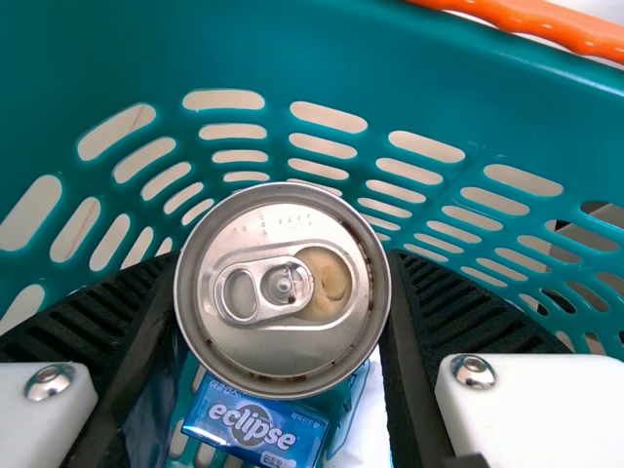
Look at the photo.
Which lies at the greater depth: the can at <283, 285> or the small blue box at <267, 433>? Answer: The small blue box.
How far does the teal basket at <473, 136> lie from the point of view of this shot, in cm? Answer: 11.4 centimetres.
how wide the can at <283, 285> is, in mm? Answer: 57 millimetres.
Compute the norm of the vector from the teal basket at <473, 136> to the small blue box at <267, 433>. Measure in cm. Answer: 18.5 centimetres.
